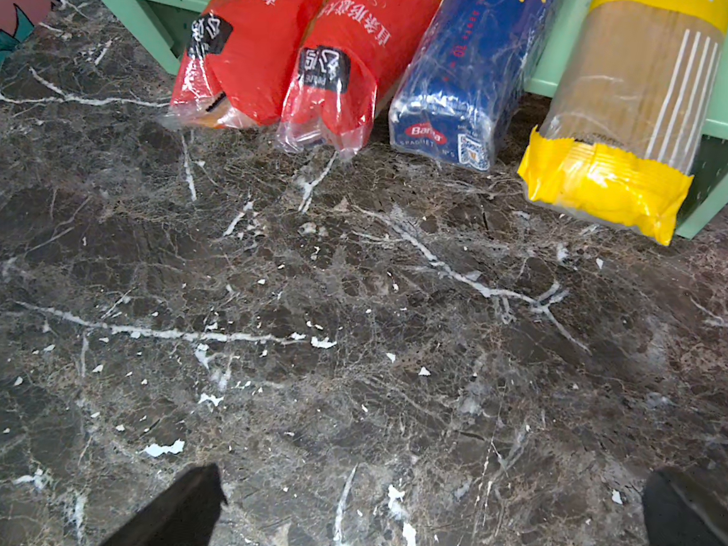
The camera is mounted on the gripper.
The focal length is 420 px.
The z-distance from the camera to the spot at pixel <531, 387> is 0.302 m.
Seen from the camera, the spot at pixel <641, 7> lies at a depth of 0.209 m.
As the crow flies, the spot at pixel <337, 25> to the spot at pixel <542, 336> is 0.245 m.
